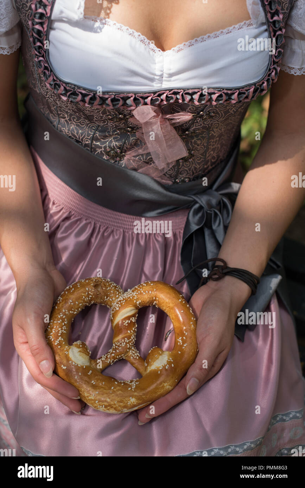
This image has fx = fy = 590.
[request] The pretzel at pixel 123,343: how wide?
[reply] 0.163 m
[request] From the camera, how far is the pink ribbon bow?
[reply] 0.670 m
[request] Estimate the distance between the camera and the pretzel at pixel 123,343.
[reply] 0.641 m
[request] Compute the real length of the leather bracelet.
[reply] 0.080 m
